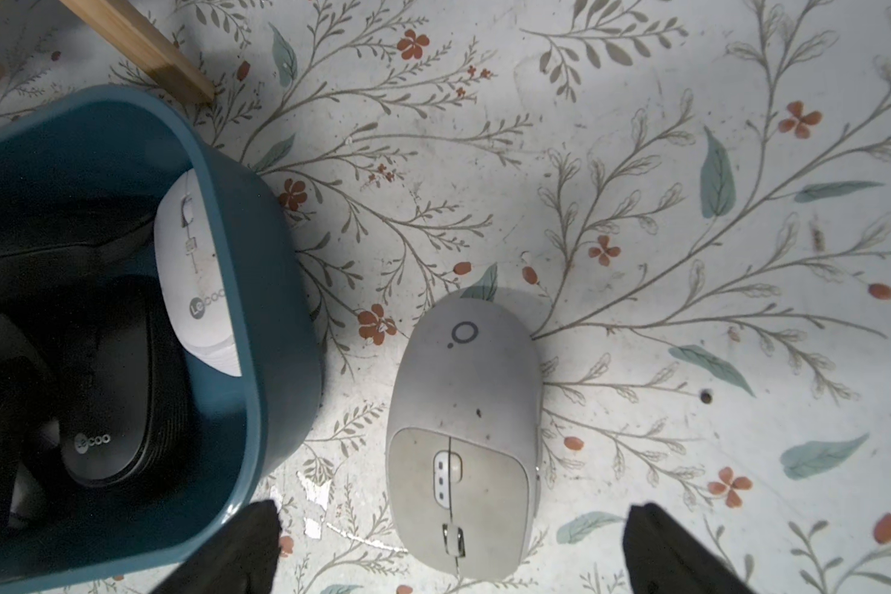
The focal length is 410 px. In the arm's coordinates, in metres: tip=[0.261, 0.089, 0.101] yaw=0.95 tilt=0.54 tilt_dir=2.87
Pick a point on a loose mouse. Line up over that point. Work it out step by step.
Loose mouse: at (463, 433)
Spot straight below the gripper: (489, 449)
Gap right in the picture ≈ -0.009 m
Gap up in the picture ≈ 0.004 m
Picture right, in the arm's axes = (cos(yaw), sin(yaw)) = (cos(0.95), sin(0.95)) = (0.582, 0.813)
Picture up, in the arm's axes = (-sin(yaw), cos(yaw)) = (-0.813, 0.582)
Move = gap right × picture right + gap up × picture up = -0.009 × (0.582, 0.813) + 0.004 × (-0.813, 0.582) = (-0.008, -0.005) m
Goal = tip + move = (0.261, 0.089) + (-0.008, -0.005) = (0.253, 0.084) m
Distance to move = √((-0.008)² + (-0.005)²) = 0.009 m
Lined up already (within 0.02 m)? 0.009 < 0.02, so yes
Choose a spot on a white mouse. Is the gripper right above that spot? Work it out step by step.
White mouse: at (195, 263)
Spot straight below the gripper: (489, 449)
Gap right in the picture ≈ -0.133 m
Gap up in the picture ≈ 0.065 m
Picture right, in the arm's axes = (cos(yaw), sin(yaw)) = (cos(0.95), sin(0.95)) = (0.582, 0.813)
Picture up, in the arm's axes = (-sin(yaw), cos(yaw)) = (-0.813, 0.582)
Move = gap right × picture right + gap up × picture up = -0.133 × (0.582, 0.813) + 0.065 × (-0.813, 0.582) = (-0.130, -0.070) m
Goal = tip + move = (0.261, 0.089) + (-0.130, -0.070) = (0.131, 0.019) m
Distance to move = √((-0.130)² + (-0.070)²) = 0.148 m
Lined up (within 0.02 m)? 0.148 ≥ 0.02, so no
